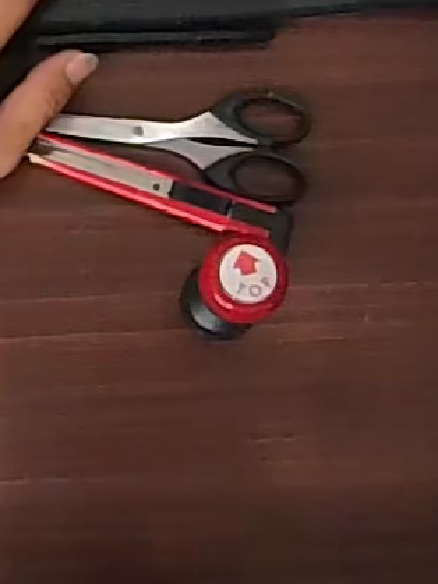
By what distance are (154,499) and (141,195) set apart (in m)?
0.142

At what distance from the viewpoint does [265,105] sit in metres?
0.426

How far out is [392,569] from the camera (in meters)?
0.461

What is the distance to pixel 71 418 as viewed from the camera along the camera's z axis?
406mm

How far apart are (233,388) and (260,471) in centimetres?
4.0

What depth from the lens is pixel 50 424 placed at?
0.404m

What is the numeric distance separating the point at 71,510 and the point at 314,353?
0.442 feet

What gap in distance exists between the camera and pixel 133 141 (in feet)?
1.368

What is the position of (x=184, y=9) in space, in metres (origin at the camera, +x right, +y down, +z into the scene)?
(-0.017, -0.143, 0.424)

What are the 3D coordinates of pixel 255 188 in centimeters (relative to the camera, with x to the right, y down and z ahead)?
(1.8, -5.2, 42.8)

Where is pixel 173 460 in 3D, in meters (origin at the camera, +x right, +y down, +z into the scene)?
(-0.022, 0.078, 0.412)

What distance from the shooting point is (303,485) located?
416 mm

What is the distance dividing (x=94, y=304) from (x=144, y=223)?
0.045 meters

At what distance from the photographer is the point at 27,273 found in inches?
15.89

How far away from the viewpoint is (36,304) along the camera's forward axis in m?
0.405

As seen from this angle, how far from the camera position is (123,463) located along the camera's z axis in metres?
0.410

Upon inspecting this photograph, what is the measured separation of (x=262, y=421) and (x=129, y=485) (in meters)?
0.069

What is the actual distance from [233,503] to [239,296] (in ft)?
0.397
